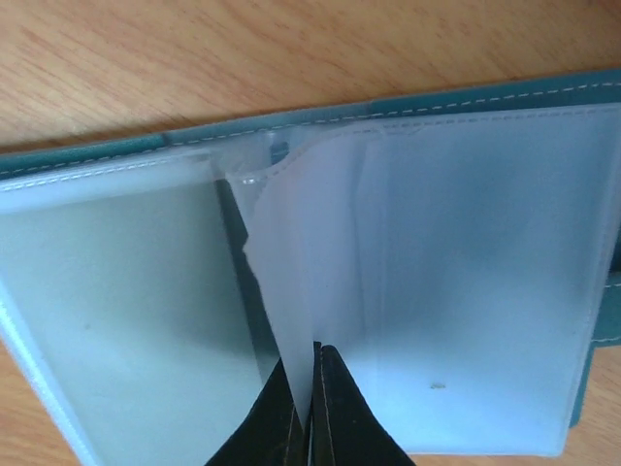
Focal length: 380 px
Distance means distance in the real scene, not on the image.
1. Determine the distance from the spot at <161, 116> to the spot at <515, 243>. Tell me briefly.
About 84 mm.
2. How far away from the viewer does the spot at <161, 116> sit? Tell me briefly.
Close to 79 mm.
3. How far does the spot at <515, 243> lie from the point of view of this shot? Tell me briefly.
Around 89 mm.
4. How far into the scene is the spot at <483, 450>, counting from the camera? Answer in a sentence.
I'd estimate 123 mm.
